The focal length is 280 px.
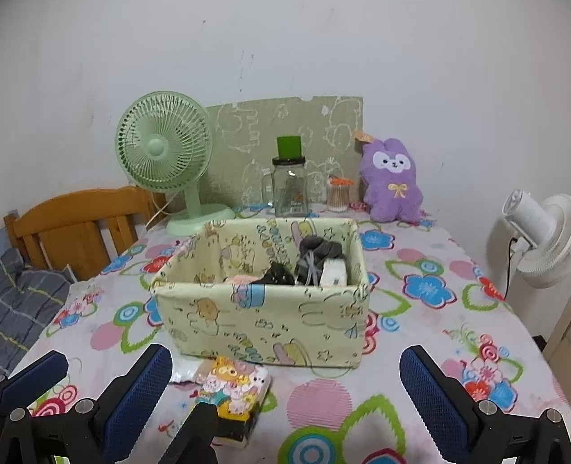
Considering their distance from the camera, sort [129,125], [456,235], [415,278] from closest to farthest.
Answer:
[415,278], [129,125], [456,235]

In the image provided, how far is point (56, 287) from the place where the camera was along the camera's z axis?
0.718 metres

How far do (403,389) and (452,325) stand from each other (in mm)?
119

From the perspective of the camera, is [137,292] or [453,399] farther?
[137,292]

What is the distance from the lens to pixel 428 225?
552mm

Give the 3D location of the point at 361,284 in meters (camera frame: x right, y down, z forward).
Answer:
(0.060, 0.040, 0.206)

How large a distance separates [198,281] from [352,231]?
0.188m

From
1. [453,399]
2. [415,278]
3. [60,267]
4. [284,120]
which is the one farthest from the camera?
[60,267]

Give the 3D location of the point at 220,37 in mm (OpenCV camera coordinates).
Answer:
(-165, -515, 575)

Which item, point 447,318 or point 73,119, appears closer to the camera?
point 447,318

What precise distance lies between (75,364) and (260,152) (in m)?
0.618

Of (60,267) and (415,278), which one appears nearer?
(415,278)

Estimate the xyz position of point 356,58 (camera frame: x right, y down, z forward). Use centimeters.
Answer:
(17.3, -44.1, 57.8)

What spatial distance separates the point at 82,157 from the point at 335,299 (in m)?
0.929

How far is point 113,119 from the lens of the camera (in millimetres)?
667

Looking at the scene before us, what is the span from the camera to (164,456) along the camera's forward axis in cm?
6.0

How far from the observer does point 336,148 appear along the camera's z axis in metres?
0.676

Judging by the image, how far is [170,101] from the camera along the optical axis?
0.451 metres

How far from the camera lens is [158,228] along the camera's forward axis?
2.145ft

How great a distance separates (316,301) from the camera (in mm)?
207

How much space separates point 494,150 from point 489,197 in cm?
14.5

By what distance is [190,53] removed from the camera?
0.593 metres

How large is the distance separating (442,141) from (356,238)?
553mm
